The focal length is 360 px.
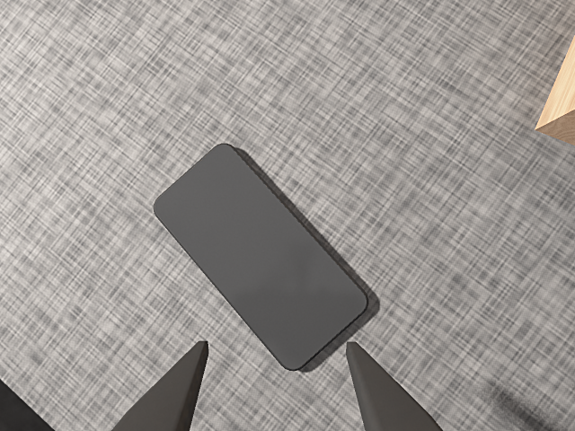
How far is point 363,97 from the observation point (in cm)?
25.5

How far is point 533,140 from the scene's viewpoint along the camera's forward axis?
248 millimetres

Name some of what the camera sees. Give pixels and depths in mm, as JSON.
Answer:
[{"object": "phone", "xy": [260, 257], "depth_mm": 238}]

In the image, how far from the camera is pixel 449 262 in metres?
0.242

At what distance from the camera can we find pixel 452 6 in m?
0.259

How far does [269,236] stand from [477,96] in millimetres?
169

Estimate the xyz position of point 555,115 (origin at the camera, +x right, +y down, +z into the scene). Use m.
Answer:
(0.163, -0.061, 0.231)

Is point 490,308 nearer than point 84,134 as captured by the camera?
Yes

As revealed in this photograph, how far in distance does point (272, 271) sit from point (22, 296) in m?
0.179

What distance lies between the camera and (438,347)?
9.33 inches

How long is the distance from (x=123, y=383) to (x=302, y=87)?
23.7 cm

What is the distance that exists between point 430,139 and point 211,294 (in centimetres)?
18.1

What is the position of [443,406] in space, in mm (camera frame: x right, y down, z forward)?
(97, 119, 234)

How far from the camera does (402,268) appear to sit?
24.3cm

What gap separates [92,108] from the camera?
0.261 metres

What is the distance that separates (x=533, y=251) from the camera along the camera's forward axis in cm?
24.1
